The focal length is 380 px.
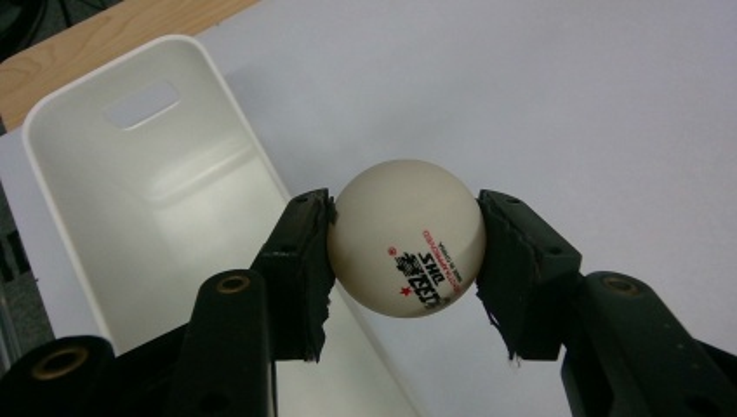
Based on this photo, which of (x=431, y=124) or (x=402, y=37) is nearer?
(x=431, y=124)

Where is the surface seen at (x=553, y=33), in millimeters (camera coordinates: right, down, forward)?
(143, -134, 287)

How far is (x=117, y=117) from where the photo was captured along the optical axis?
0.282 metres

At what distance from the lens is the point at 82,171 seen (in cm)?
20.7

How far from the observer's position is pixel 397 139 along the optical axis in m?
0.268

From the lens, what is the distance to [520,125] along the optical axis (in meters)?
0.267

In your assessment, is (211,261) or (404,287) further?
(211,261)

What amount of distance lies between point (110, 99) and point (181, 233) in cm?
9.4

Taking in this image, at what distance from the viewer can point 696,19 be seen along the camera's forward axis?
0.930ft

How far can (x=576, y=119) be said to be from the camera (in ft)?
0.873

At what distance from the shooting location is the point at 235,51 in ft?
0.971

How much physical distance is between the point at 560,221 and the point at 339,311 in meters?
0.155

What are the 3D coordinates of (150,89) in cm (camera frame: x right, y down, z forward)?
(-16.7, -9.1, 28.8)

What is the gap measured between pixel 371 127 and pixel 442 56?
0.080m

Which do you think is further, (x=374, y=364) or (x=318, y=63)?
(x=318, y=63)

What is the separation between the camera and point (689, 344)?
0.054 meters

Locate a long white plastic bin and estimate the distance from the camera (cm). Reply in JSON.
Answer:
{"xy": [131, 200], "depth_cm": 24.3}

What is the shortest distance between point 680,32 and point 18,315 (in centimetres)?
144.0
